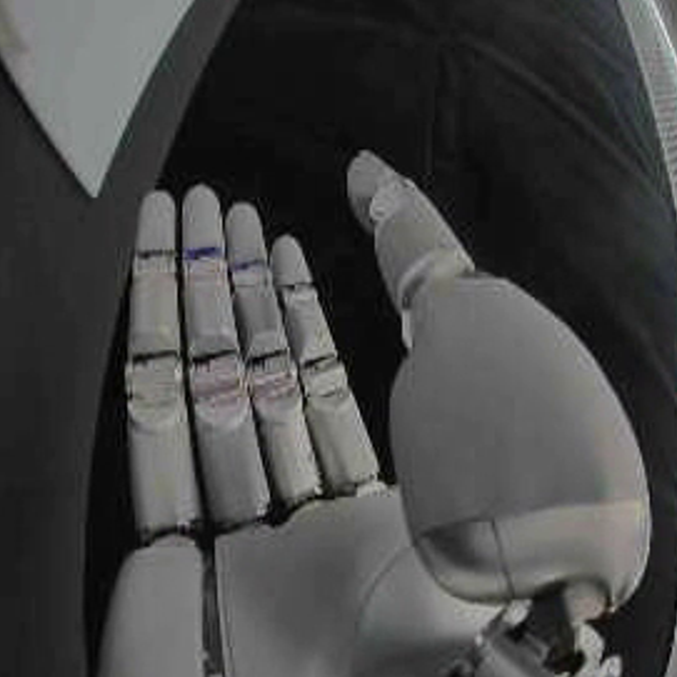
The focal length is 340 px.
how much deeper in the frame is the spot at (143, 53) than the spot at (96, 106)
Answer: 27 millimeters
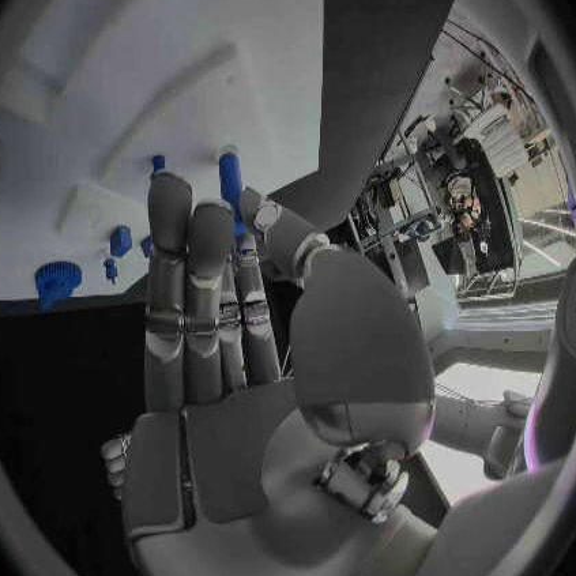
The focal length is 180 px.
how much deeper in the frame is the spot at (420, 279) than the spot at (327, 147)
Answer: 926 millimeters
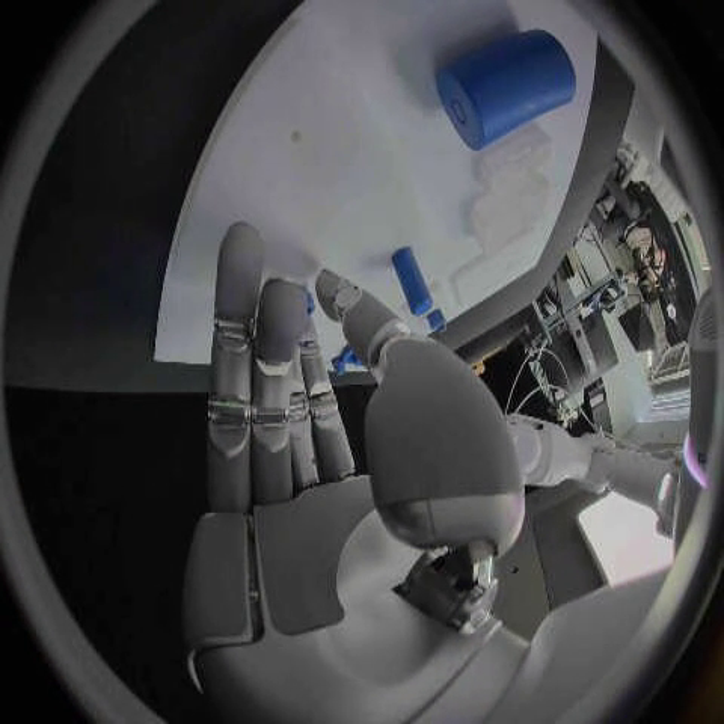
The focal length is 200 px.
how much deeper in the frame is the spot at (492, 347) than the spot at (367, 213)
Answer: 1218 millimeters
